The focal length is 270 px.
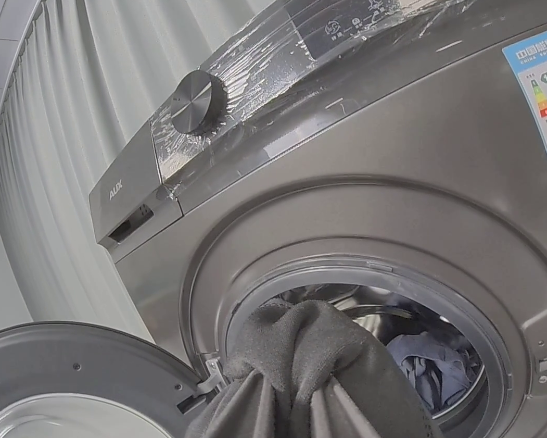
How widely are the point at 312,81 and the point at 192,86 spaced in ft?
0.37

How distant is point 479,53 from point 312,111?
0.405 ft

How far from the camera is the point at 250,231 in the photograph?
261 mm

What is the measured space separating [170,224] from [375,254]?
21.9 cm

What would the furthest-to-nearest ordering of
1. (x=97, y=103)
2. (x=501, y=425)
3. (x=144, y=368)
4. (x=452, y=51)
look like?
(x=97, y=103)
(x=144, y=368)
(x=501, y=425)
(x=452, y=51)

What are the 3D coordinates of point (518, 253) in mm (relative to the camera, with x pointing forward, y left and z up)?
(150, -175, -24)

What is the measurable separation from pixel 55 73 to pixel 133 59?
0.88 metres

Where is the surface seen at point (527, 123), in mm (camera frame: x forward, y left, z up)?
(127, -163, 63)

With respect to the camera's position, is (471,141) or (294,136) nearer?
(471,141)

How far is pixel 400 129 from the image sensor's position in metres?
0.17

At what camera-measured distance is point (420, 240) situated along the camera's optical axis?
0.19 metres

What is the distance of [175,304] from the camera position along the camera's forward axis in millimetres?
338

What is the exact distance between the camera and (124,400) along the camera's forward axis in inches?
10.63

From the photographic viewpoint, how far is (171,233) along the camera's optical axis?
0.30 metres

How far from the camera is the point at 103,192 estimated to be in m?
0.36

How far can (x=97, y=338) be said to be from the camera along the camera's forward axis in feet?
0.92

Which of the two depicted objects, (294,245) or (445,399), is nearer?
(294,245)

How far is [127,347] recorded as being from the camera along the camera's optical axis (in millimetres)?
294

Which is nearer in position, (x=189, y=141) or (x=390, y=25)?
(x=390, y=25)

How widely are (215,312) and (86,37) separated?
1661 millimetres

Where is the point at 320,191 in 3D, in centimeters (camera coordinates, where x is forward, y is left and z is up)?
(21.4, -3.8, 2.2)

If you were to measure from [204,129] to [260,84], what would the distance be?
63mm

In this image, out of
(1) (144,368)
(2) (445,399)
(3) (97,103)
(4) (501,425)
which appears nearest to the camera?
(4) (501,425)
